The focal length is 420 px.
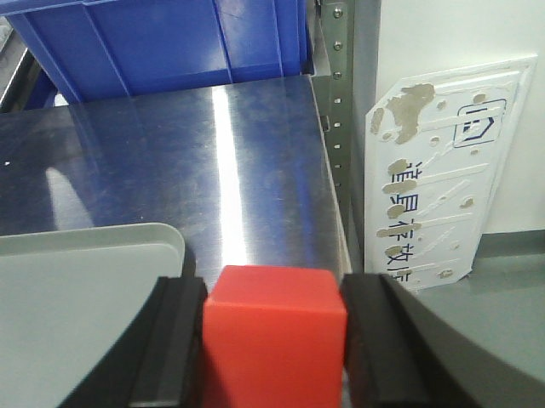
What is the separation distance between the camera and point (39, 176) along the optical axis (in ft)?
1.474

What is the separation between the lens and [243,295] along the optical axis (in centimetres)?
10.3

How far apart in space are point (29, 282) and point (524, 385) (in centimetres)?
37.0

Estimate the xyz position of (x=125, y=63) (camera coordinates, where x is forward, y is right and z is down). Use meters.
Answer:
(0.521, -0.179, -0.156)

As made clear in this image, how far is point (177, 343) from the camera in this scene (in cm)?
8.8

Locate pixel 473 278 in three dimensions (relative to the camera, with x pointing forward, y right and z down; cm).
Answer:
(117.7, 55.6, 24.4)

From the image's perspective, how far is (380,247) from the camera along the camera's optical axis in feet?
3.402

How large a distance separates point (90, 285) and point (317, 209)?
0.639 feet

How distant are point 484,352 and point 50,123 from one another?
21.73 inches

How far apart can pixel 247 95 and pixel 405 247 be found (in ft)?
2.276

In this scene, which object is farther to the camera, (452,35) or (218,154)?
(452,35)

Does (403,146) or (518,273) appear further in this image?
(518,273)

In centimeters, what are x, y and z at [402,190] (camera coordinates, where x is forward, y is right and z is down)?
(92.2, 28.3, 0.1)

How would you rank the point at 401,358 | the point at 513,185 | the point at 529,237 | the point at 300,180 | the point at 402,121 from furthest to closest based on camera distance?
the point at 529,237 → the point at 513,185 → the point at 402,121 → the point at 300,180 → the point at 401,358

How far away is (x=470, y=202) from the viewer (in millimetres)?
973

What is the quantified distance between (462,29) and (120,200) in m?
0.617

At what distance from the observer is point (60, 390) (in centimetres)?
28.2

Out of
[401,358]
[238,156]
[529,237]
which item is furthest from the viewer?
[529,237]

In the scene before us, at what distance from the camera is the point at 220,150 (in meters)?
0.442

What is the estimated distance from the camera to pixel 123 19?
476 mm

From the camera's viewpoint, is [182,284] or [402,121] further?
[402,121]

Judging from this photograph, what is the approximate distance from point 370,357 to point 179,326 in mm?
41

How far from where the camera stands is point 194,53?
51.6 cm
